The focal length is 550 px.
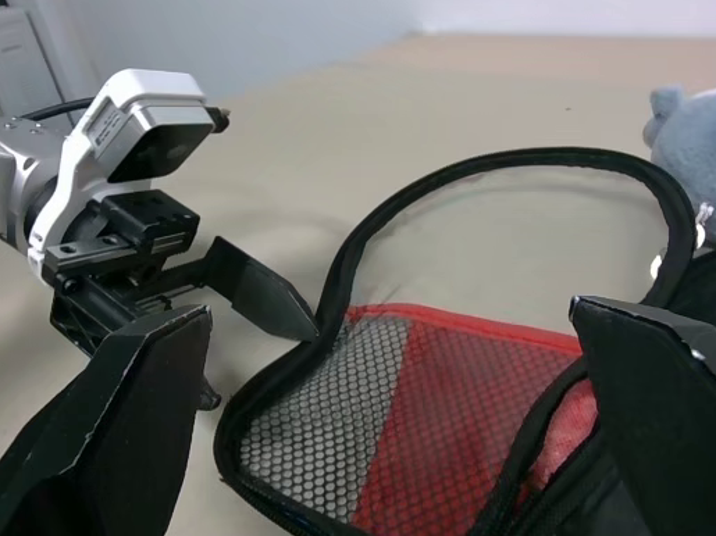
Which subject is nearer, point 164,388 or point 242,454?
point 164,388

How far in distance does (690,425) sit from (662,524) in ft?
0.06

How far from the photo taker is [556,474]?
18.1 centimetres

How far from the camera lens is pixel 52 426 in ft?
0.20

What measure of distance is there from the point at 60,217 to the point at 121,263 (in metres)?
0.03

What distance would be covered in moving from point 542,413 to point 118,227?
0.18 m

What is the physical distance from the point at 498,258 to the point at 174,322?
23.7 centimetres

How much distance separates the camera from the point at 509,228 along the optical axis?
1.062 feet

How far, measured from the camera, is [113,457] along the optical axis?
6.3 cm

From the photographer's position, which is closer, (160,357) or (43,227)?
(160,357)

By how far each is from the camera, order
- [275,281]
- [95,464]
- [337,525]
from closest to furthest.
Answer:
[95,464]
[337,525]
[275,281]

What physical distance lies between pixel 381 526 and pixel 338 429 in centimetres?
4.3

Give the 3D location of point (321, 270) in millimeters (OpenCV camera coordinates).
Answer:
(-21, 1, 313)

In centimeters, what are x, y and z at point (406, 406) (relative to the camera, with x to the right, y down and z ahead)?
(1.9, 5.4, 21.6)

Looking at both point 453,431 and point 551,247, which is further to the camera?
point 551,247

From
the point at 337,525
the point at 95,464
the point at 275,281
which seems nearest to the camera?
the point at 95,464

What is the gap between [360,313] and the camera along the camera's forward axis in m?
0.27

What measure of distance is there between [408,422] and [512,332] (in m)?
0.06

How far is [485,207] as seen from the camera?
1.137ft

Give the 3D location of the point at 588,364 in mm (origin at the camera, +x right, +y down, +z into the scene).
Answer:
(41, 17, 101)

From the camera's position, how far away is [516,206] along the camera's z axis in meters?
0.34

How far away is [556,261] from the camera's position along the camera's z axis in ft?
0.95

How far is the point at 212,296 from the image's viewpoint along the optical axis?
29.9 cm
